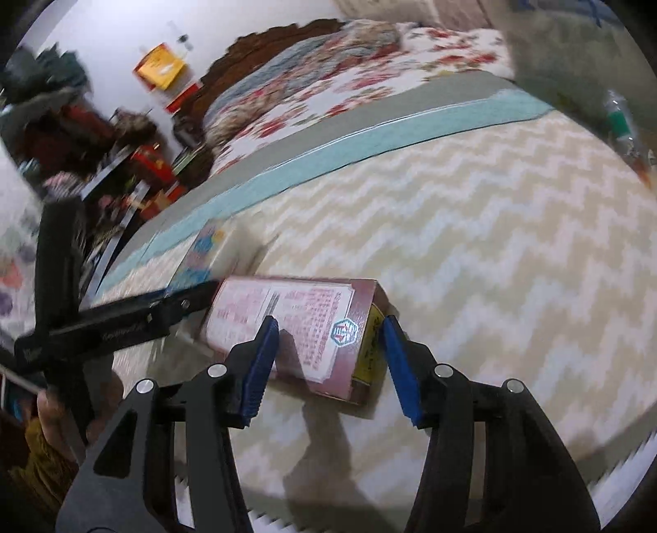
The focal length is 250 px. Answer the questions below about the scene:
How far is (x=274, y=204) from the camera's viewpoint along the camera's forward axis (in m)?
0.255

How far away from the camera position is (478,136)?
18.2 cm

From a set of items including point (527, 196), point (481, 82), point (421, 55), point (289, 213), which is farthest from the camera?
point (421, 55)

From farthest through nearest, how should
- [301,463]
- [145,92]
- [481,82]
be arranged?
[145,92] > [481,82] > [301,463]

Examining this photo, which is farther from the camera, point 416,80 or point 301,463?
point 416,80

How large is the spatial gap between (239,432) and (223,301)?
8.5 cm

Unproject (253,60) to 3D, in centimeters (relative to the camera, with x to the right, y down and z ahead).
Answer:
(-63.3, -172.8, 155.5)

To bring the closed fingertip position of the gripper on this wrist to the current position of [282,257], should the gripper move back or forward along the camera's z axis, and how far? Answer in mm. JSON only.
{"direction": "forward", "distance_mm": 64}

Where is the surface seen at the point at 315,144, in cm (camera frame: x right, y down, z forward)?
(-1.8, -16.5, 32.2)

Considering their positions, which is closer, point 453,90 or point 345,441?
point 345,441

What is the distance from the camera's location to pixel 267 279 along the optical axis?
0.148m

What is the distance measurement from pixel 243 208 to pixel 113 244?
1.369m

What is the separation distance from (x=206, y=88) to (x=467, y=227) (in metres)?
2.368

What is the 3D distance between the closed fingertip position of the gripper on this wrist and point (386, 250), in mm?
61

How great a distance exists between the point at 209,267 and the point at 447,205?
0.176m

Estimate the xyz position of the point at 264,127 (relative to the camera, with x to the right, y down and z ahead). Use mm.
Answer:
(-271, -575, 930)

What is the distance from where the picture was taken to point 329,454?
0.309 ft

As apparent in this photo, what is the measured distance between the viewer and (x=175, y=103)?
1.587 m

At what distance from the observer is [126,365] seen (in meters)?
0.213

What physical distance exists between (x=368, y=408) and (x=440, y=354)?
0.136 ft

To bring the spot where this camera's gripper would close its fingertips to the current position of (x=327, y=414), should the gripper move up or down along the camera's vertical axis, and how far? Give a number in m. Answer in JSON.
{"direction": "down", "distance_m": 0.037}

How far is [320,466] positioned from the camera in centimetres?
9.1

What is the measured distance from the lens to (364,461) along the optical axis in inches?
3.38

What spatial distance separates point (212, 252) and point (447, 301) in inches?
6.61

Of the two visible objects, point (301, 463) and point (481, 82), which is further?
point (481, 82)

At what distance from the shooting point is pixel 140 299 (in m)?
0.123

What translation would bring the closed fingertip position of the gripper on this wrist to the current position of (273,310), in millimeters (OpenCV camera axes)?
(-30, -11, 2)
